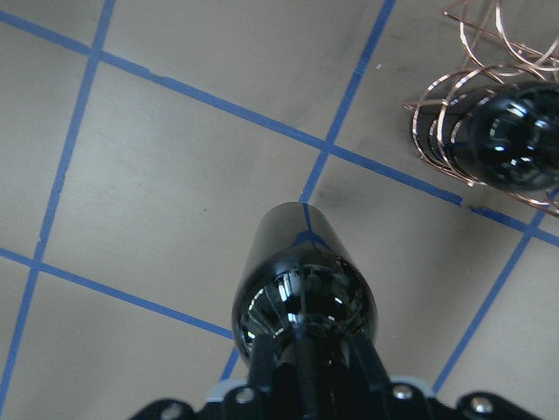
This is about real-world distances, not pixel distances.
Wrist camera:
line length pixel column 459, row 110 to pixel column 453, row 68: 14 centimeters.
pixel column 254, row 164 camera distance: 42 centimeters.
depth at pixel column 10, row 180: 42 centimeters.
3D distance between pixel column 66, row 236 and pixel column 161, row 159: 14 centimeters.
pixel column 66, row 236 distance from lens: 44 centimeters.
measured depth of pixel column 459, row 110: 28 centimeters.
